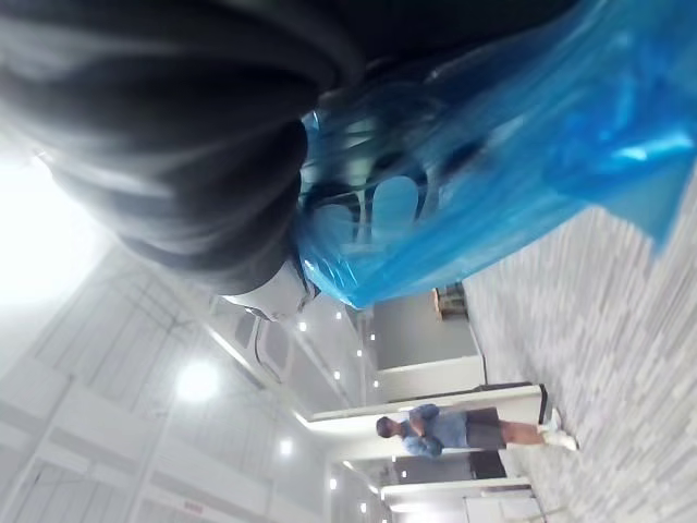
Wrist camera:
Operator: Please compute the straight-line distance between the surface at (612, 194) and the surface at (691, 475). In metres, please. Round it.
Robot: 1.92 metres
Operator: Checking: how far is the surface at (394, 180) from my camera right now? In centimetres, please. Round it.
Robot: 8 centimetres
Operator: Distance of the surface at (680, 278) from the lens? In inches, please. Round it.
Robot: 44 inches
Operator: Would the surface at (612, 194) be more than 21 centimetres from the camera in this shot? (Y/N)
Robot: N
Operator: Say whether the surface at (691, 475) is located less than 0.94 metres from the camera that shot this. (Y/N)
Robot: N
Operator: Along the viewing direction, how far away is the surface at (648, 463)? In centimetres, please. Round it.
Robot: 157 centimetres
